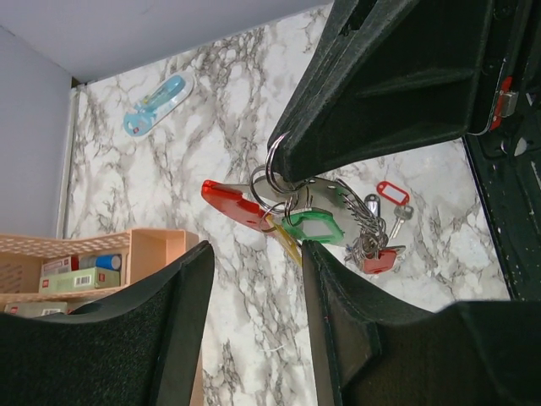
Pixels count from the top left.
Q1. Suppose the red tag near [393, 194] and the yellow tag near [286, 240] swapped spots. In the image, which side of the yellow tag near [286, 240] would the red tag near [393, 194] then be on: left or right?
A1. left

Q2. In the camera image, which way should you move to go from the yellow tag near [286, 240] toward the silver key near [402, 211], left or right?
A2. right

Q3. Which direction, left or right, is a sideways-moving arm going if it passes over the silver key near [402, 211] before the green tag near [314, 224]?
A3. left

